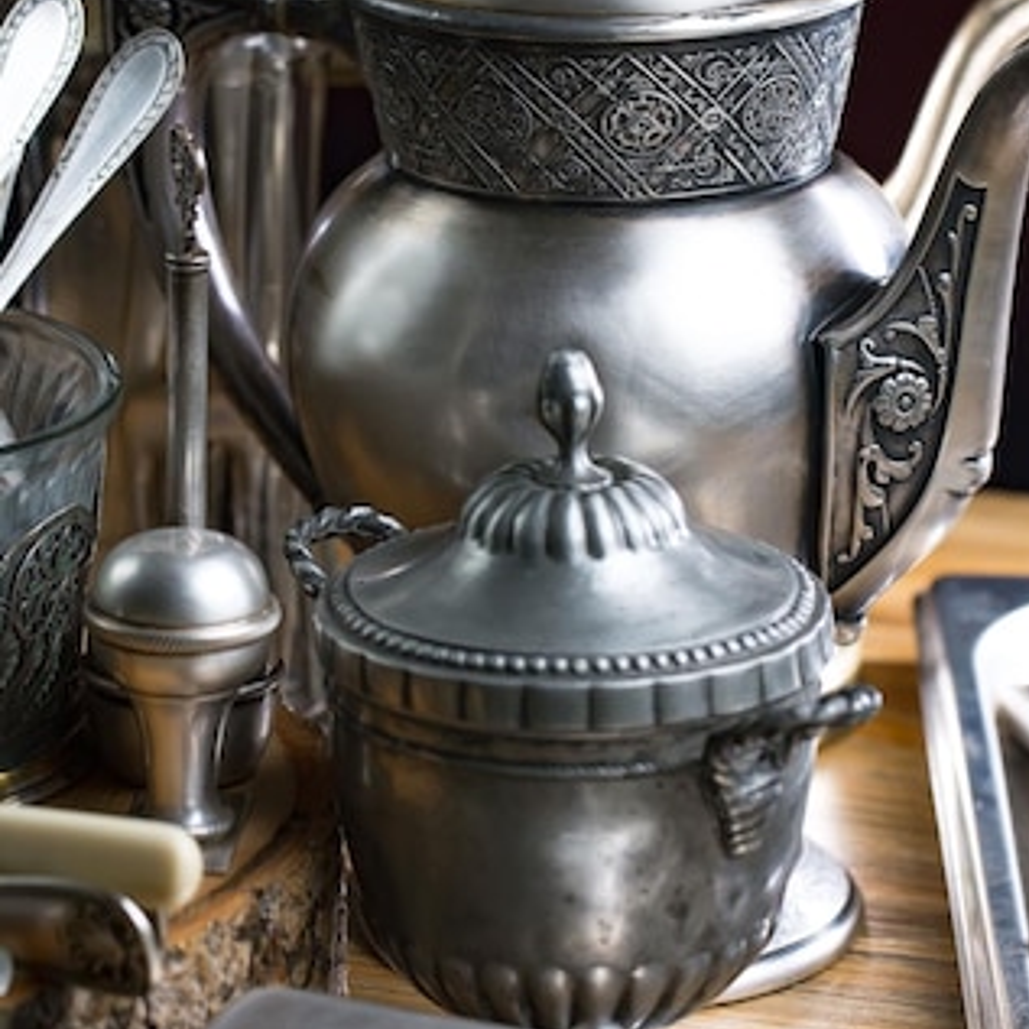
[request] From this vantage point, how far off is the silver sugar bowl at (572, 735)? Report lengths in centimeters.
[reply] 87.6cm
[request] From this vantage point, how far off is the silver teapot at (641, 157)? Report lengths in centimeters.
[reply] 98.9cm
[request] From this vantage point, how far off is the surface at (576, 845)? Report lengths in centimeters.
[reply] 88.9cm
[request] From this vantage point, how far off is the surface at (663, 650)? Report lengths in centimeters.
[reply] 88.2cm
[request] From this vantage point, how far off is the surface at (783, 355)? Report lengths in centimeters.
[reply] 100.7cm
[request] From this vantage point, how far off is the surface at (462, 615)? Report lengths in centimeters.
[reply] 89.3cm
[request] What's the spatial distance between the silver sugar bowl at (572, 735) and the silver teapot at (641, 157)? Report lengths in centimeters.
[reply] 16.4cm
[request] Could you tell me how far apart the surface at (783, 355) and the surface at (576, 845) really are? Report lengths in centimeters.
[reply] 16.0cm
